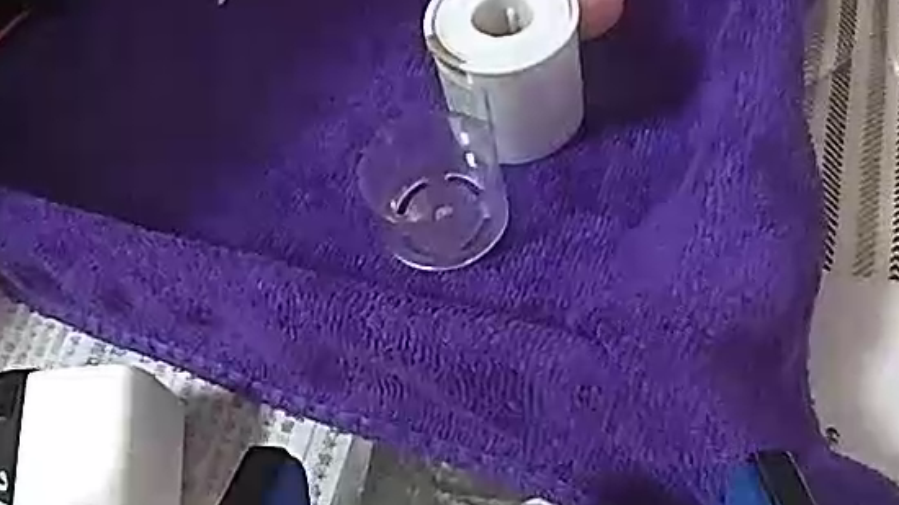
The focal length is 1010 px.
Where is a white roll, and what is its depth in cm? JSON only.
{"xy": [500, 30], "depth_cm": 20.2}
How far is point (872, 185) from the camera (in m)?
0.204
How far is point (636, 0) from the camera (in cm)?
23.3
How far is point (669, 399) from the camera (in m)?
0.143
